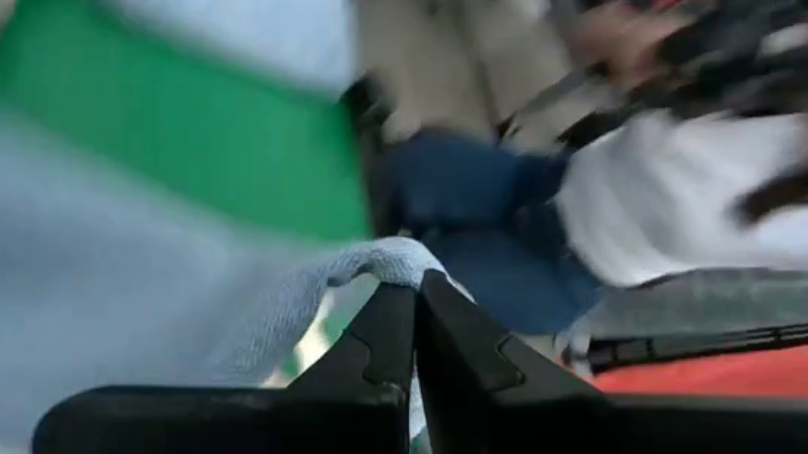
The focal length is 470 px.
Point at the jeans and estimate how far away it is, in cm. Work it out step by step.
Location: (472, 191)
Edge pixels: (429, 131), (590, 307)
Size in the image = √((590 − 429)² + (307 − 131)²) = 239 px
True size ≈ 43.9 cm
Depth = focal length × true size ÷ size in the image = 470 × 43.9 ÷ 239 = 86.3 cm
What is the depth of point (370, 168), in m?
0.530
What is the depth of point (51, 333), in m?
0.285
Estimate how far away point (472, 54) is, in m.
2.633
